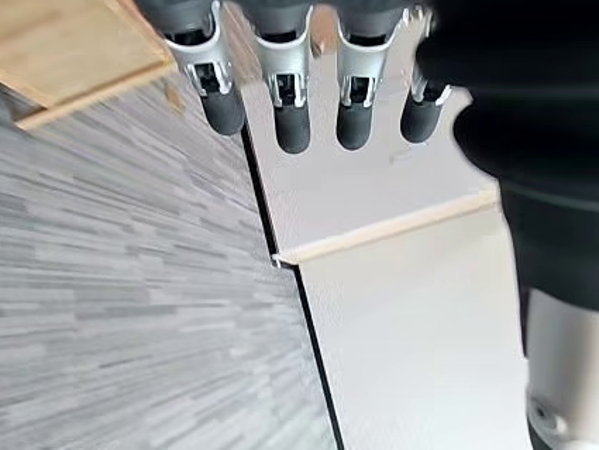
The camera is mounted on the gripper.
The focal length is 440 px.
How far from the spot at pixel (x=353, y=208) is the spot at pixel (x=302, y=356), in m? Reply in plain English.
The distance of the spot at pixel (x=302, y=356) from the spot at pixel (x=353, y=208) is about 0.80 m.
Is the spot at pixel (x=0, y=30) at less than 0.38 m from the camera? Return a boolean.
false
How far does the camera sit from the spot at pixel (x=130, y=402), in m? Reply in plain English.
Along the camera's viewing axis, the spot at pixel (x=130, y=402) is 1.05 m out.
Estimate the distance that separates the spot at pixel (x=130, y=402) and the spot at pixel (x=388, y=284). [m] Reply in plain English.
The direct distance between the spot at pixel (x=130, y=402) and the spot at pixel (x=388, y=284) works out to 1.57 m.
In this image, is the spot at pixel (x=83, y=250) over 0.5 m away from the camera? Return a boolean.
true
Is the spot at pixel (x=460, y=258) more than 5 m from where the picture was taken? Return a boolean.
false
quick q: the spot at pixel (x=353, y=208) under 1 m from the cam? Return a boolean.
false
